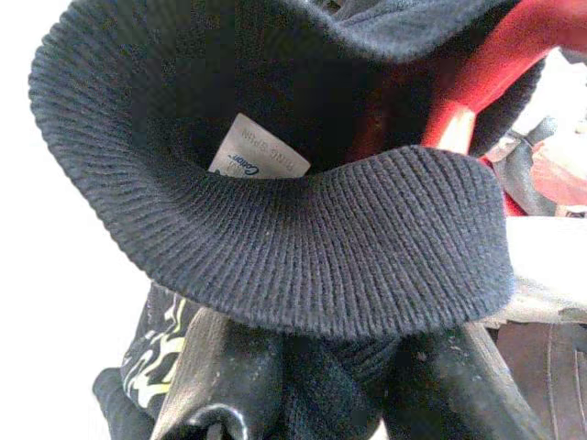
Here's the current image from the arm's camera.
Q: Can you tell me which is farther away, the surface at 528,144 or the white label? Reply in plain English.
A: That's the surface at 528,144.
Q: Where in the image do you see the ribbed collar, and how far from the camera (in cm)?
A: 303,247, 6.0 cm
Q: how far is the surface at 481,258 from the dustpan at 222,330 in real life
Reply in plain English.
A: I can't see the dustpan here.
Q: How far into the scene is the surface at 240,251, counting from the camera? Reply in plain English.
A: The depth is 5.9 cm.
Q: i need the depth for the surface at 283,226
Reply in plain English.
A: Its depth is about 6.3 cm.
